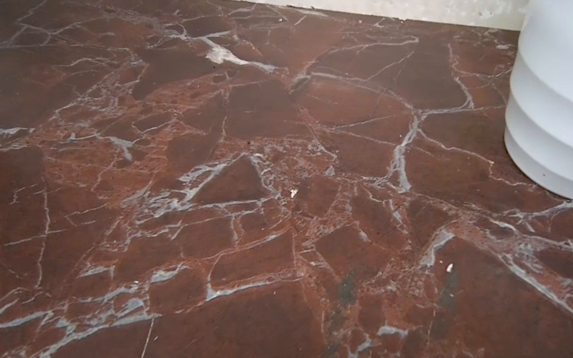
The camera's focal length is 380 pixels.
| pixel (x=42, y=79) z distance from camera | 13.1 inches. |
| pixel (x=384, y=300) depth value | 7.3 inches. |
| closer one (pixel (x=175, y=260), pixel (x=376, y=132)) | Pixel (x=175, y=260). |
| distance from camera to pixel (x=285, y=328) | 7.2 inches. |
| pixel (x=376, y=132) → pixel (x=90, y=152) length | 7.6 inches. |
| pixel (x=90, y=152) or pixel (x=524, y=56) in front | Pixel (x=524, y=56). |
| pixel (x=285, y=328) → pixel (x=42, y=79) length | 10.9 inches. |
